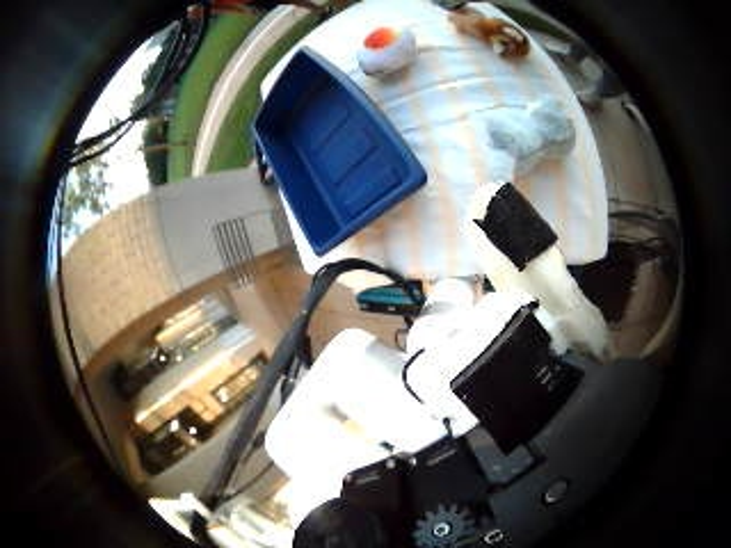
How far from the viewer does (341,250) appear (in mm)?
458

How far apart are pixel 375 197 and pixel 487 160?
213 millimetres

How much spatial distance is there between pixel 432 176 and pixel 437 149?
0.05 metres

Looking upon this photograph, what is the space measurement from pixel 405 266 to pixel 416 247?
5.3cm

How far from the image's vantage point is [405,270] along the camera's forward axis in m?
0.37

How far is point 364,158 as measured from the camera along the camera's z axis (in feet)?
1.00

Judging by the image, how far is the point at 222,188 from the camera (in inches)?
40.58

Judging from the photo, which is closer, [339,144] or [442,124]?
[442,124]

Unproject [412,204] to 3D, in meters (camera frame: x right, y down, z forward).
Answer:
(0.091, -0.121, 0.299)

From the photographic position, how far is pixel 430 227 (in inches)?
11.71

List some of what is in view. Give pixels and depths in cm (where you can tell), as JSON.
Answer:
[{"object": "table", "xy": [458, 218], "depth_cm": 26.2}, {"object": "brown plush toy", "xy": [492, 30]}, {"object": "blue container", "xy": [336, 154], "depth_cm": 33.4}]

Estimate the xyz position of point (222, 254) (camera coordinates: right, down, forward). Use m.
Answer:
(-1.041, -0.113, 1.053)

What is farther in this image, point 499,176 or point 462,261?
point 462,261

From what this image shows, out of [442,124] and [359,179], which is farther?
[359,179]

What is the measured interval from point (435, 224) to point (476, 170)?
117mm

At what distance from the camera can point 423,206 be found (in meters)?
0.29

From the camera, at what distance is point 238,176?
1.12m

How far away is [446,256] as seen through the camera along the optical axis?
30.4 centimetres
